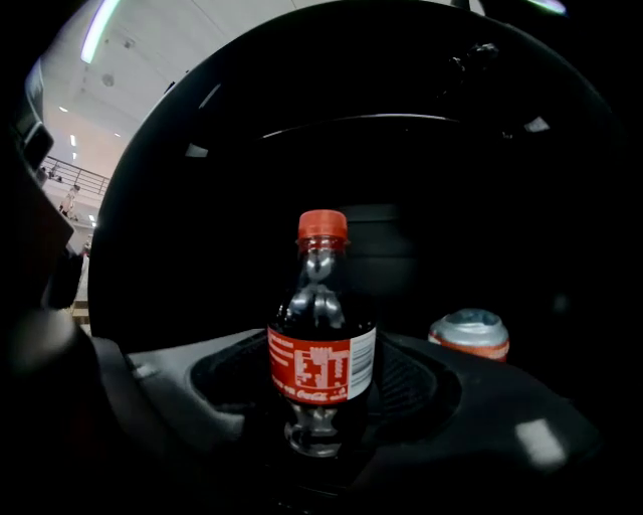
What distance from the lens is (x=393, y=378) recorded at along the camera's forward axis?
61 mm

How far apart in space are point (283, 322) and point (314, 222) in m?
0.051

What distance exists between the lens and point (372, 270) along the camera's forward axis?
0.303 m

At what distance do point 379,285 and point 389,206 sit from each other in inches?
6.76

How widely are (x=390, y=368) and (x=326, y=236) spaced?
0.077 m

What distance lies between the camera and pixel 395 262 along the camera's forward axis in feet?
0.957

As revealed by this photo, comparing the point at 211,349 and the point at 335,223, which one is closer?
the point at 211,349

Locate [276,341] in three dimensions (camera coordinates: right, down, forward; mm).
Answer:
(-21, 39, 63)

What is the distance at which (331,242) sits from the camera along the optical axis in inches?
3.09

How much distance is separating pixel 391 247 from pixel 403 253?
0.028 m

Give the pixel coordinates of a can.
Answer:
(470, 335)

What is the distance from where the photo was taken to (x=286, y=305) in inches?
2.70

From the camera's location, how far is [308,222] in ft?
0.257

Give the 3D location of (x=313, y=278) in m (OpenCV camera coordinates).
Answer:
(-0.004, 0.010, 0.072)

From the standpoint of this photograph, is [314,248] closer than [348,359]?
No

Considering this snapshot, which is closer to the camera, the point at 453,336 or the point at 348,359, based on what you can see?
the point at 348,359

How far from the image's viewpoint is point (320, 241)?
78 millimetres

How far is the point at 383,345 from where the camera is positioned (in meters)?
0.071

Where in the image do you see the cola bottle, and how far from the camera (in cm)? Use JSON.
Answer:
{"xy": [322, 352], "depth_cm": 5.5}
